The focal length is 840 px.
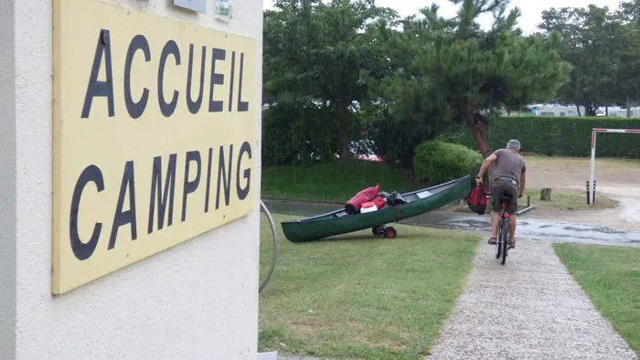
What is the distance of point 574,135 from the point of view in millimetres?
48281

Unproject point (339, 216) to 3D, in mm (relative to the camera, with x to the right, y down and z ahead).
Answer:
(367, 675, 15648)

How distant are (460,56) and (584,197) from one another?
8186mm

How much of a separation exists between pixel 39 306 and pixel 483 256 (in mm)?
10635

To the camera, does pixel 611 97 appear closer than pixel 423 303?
No

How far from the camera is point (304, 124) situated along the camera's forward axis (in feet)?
93.7

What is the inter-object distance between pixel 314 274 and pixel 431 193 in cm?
634

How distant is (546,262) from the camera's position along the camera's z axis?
12359mm

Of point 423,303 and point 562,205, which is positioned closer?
point 423,303

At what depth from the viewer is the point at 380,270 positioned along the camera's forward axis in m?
11.0

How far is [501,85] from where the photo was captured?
73.4 ft

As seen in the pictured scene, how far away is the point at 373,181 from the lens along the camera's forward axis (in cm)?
2781

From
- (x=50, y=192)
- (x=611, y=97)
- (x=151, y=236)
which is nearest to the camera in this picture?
(x=50, y=192)

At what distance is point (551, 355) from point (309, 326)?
195 cm

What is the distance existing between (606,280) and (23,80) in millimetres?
9120

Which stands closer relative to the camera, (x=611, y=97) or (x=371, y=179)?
(x=371, y=179)

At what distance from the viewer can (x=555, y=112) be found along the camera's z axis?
3044 inches

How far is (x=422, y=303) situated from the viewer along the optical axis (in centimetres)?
811

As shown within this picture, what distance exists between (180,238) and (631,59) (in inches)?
2410

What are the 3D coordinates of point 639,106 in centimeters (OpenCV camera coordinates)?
(2828, -651, 7412)

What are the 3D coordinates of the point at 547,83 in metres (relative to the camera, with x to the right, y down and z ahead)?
(6.03, -2.56, 22.23)

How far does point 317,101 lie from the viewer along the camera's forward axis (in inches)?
1107

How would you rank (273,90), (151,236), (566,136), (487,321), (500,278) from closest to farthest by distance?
(151,236) → (487,321) → (500,278) → (273,90) → (566,136)
